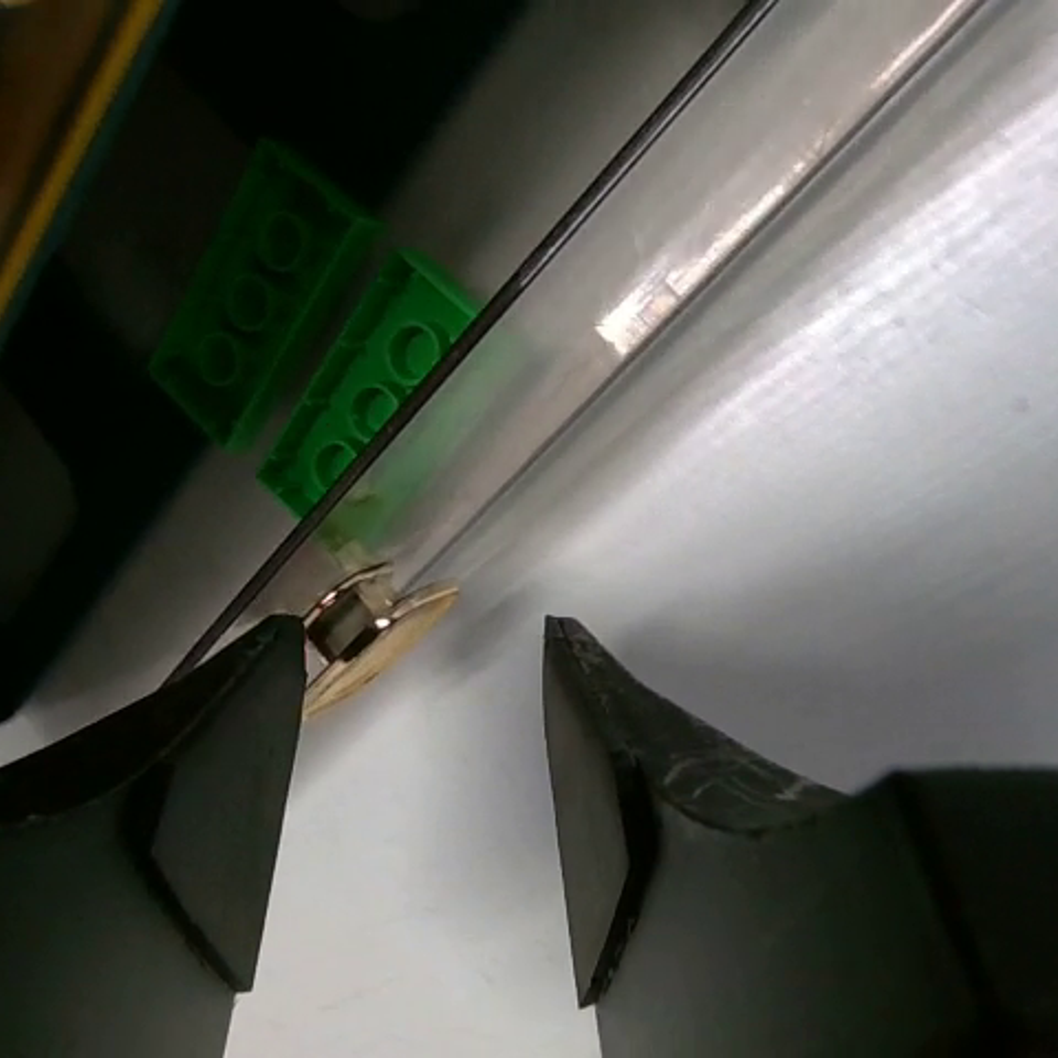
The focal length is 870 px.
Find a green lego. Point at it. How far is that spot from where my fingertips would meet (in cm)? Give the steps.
Where the fingertips would meet: at (419, 635), depth ≈ 14.9 cm
Green lego: at (294, 241), depth ≈ 19.2 cm
Forward = object depth − fingertip depth = 19.2 − 14.9 = 4.3 cm
Right of the fingertips ≈ -2.9 cm
Down from the fingertips ≈ -8.3 cm
Straight-line distance = √(forward² + right² + down²) = √(4.3² + (-2.9)² + (-8.3)²) = 9.8 cm
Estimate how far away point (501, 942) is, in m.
0.218
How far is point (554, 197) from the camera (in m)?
0.182
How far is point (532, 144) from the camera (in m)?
0.182
